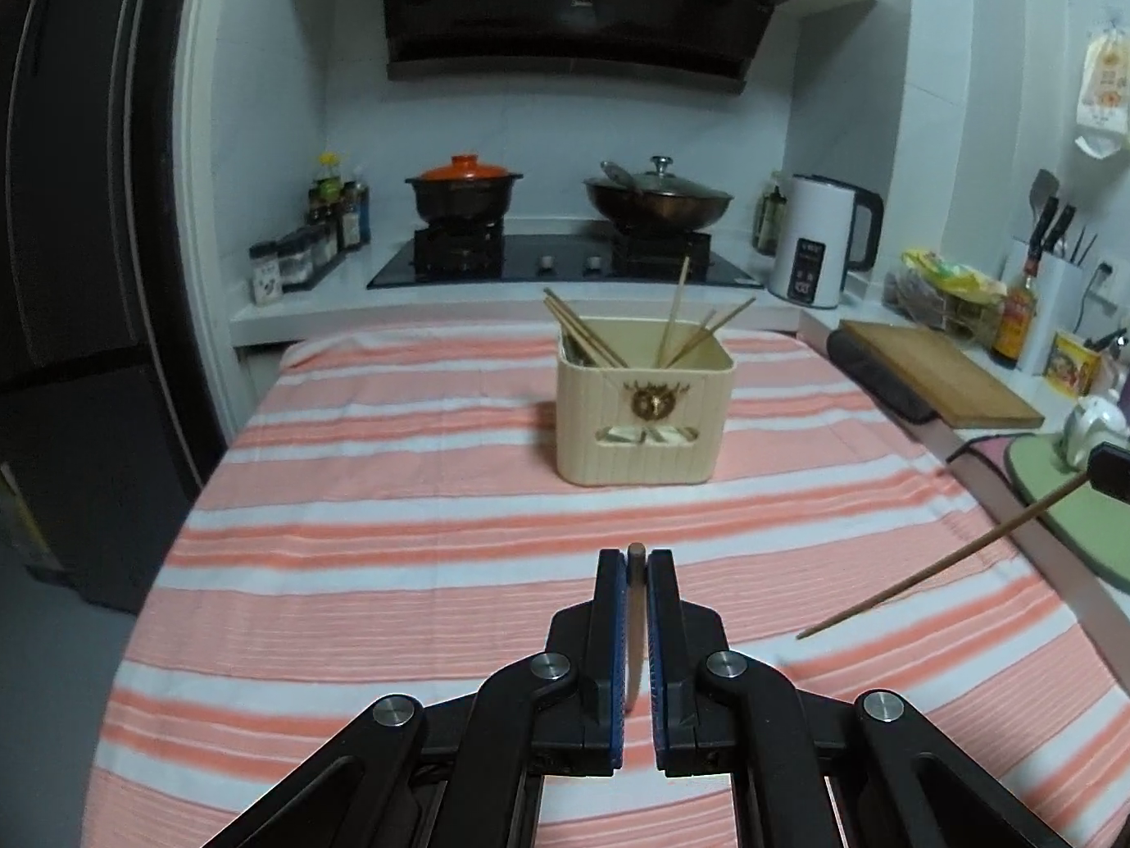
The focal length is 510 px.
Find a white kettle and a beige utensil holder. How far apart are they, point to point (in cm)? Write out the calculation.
White kettle: at (819, 228), depth ≈ 80.8 cm
Beige utensil holder: at (633, 424), depth ≈ 45.5 cm
Offset across the image ≈ 49.3 cm
Depth offset = 80.8 − 45.5 = 35.3 cm
Straight-line distance = √(offset across the image² + depth offset²) = √(49.3² + 35.3²) = 60.6 cm
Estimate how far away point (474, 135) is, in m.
1.077
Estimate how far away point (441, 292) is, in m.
0.775
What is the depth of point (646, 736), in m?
0.278
